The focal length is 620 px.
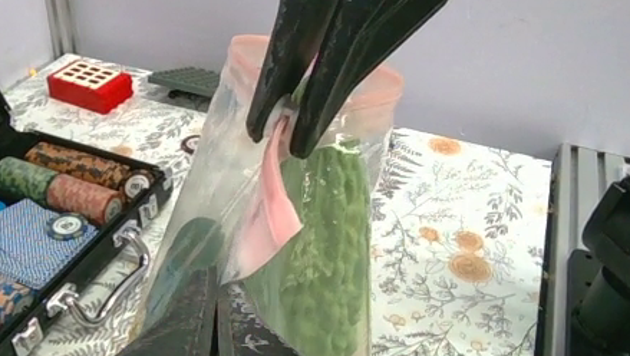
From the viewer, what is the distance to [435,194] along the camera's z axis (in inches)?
27.97

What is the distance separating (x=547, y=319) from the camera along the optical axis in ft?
1.91

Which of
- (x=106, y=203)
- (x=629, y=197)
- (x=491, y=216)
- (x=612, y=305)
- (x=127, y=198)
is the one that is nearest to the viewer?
(x=629, y=197)

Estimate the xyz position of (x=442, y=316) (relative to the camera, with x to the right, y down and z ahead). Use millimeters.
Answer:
(111, 123, 562)

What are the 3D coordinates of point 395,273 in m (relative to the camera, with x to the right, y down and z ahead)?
(0.074, 0.091, 0.600)

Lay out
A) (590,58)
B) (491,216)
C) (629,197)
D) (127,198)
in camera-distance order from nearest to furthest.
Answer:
(629,197) < (127,198) < (491,216) < (590,58)

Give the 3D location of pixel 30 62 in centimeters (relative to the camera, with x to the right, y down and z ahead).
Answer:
(-43.3, -17.7, 89.7)

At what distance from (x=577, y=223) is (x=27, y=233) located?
1.838 ft

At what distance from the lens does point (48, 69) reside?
887 millimetres

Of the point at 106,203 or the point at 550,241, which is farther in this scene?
the point at 550,241

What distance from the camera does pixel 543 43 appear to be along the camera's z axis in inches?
30.15

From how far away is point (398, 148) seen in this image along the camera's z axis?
0.78m

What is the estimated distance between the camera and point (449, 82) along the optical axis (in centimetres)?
82.1

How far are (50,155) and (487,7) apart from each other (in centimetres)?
52.5

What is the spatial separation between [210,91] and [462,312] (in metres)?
0.43

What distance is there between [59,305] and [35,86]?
0.47m

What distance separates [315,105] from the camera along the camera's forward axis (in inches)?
7.07

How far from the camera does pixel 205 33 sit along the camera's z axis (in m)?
0.89

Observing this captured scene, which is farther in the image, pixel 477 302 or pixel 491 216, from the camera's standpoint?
pixel 491 216

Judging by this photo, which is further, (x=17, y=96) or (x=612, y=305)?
(x=17, y=96)

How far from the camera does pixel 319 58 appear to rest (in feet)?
0.57

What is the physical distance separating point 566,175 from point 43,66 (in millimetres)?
746

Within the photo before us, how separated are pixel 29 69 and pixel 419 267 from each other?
65.4cm
